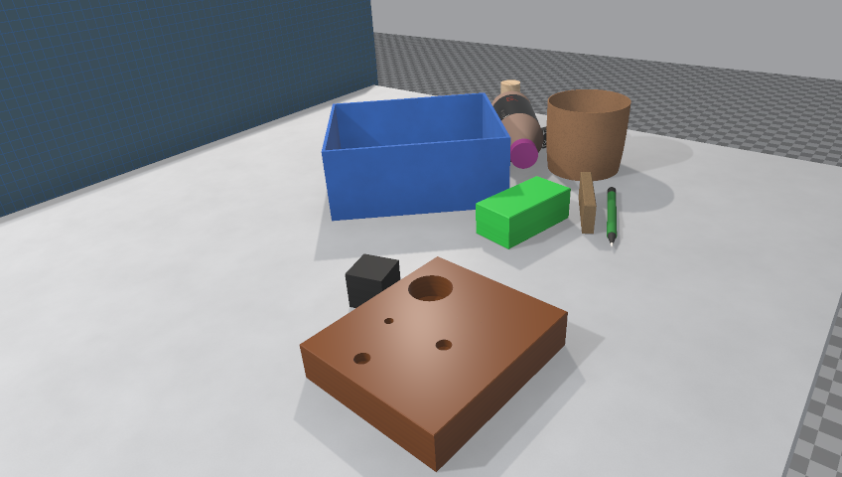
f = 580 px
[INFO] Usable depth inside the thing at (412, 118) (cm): 7.0
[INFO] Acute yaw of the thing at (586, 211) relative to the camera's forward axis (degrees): 13
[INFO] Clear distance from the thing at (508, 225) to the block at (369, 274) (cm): 10.9
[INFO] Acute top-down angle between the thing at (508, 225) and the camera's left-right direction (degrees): 39
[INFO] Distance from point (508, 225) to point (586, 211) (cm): 7.5
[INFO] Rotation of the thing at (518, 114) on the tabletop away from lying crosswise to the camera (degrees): 88
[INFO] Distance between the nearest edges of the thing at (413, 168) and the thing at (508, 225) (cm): 1.6
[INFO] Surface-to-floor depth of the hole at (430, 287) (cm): 1.9
